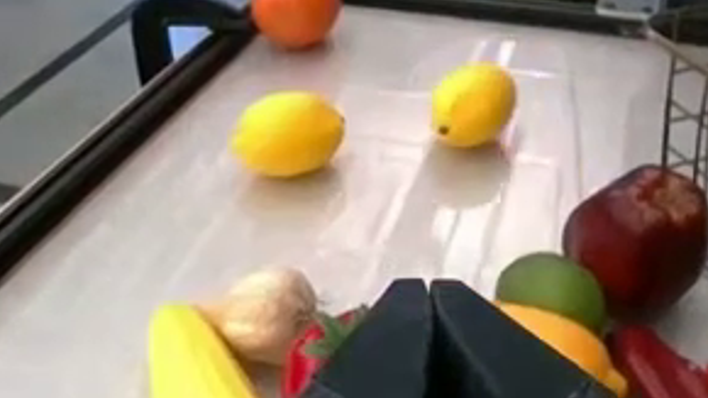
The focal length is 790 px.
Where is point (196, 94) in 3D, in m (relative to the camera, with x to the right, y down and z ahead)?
(-0.121, -0.081, 0.604)

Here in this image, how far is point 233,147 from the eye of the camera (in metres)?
0.510

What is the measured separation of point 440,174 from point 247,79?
194 mm

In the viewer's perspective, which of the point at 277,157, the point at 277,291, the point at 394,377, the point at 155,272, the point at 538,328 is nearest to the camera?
the point at 394,377

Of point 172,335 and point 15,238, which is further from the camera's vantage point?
point 15,238

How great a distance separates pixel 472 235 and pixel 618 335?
11.8cm

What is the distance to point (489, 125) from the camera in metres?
0.514

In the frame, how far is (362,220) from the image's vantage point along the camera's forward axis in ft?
1.548

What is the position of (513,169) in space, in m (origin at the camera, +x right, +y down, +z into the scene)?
(0.103, -0.019, 0.510)

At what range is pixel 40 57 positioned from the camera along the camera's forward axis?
2.566 m

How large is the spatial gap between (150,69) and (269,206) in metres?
0.259

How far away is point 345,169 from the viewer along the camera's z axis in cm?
51.5

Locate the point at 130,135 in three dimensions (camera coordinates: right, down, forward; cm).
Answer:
(-15.4, -4.4, 54.2)

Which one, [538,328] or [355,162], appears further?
[355,162]

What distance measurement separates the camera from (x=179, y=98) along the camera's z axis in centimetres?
59.2

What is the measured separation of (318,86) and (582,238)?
11.17 inches

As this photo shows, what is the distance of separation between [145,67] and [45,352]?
34.6 centimetres

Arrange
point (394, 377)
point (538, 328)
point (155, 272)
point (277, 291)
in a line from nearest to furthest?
point (394, 377) < point (538, 328) < point (277, 291) < point (155, 272)

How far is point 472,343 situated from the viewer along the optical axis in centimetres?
8.4

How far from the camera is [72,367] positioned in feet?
1.269

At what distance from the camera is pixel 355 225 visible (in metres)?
0.470
